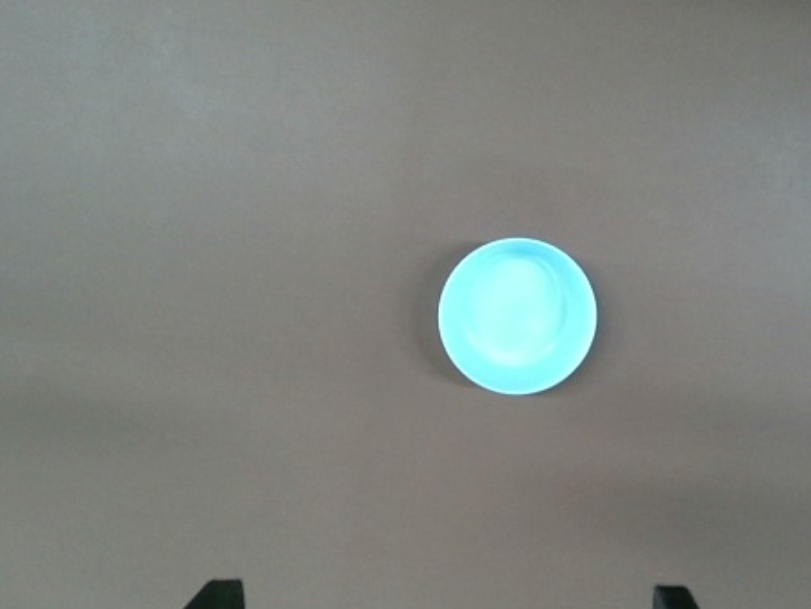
Would the blue bowl go between two walls 0.091m apart?

no

